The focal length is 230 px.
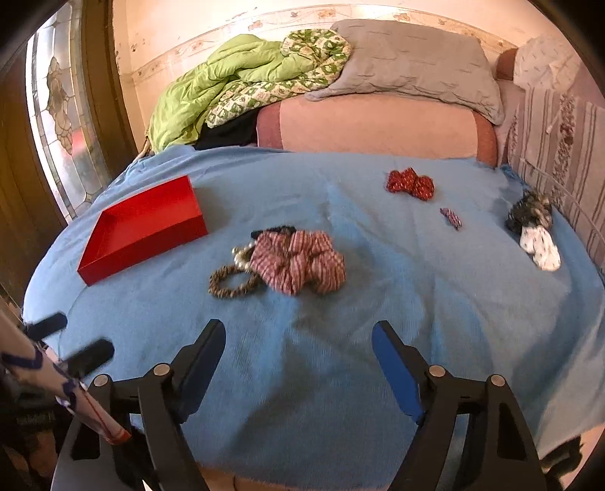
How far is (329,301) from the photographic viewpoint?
22.3 cm

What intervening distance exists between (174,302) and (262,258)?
118mm

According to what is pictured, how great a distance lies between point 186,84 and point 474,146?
103.1 cm

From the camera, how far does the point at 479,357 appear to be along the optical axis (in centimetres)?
14.6

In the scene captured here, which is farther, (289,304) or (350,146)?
(350,146)

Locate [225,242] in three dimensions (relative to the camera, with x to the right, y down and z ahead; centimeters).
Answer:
(-10.3, -2.5, 31.6)

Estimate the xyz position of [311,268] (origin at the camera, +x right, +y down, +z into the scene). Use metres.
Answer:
(0.012, 0.007, 0.211)

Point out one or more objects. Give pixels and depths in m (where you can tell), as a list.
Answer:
- grey pillow (411, 72)
- brown beaded bracelet (232, 281)
- striped cushion (555, 144)
- plaid pink scrunchie (298, 261): 0.210 m
- red scrunchie (410, 183): 0.355 m
- green quilt (227, 83): 0.646 m

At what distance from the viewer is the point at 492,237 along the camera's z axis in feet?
0.876

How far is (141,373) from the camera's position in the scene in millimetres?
171

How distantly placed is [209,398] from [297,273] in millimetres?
133

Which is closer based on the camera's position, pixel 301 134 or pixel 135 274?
pixel 135 274

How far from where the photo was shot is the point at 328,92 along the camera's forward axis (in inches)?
21.93

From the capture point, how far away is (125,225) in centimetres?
39.2

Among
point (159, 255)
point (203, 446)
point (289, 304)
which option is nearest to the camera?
point (203, 446)

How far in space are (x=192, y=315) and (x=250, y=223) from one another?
17.6 centimetres

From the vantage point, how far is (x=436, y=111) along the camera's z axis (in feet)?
1.651

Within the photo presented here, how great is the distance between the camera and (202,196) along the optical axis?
452 mm
